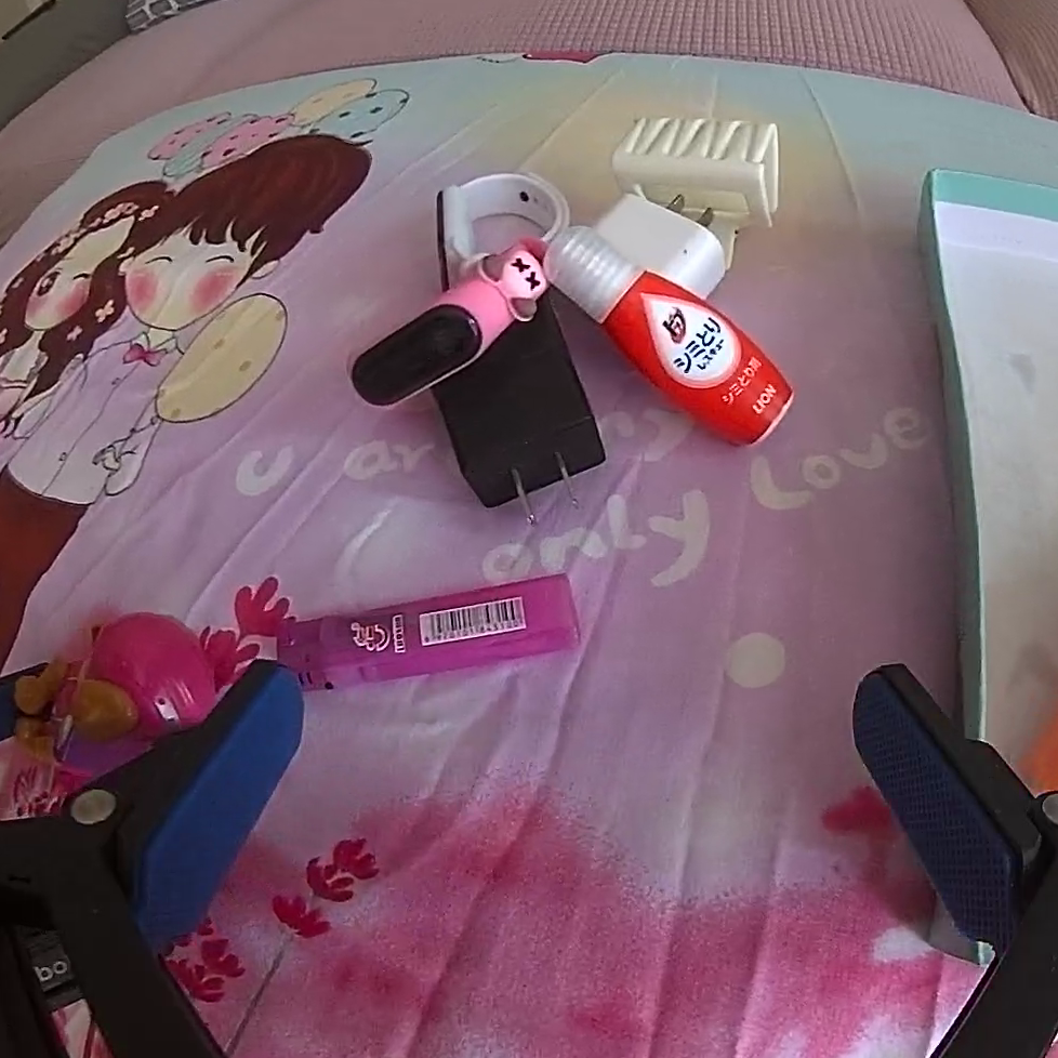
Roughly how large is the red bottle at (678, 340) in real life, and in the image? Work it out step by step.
Real size ≈ 7.5 cm
Endpoints: (556, 237), (776, 423)
Size in the image = √((776 − 556)² + (423 − 237)²) = 288 px
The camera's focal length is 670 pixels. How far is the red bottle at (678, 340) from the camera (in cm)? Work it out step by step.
Depth = focal length × real size ÷ size in the image = 670 × 7.5 ÷ 288 = 17.4 cm
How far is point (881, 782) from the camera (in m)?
0.095
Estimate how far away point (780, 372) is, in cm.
17.3
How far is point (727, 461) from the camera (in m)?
0.180
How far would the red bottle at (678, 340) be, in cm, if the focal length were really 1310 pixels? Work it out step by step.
Depth = focal length × real size ÷ size in the image = 1310 × 7.5 ÷ 288 = 34.1 cm
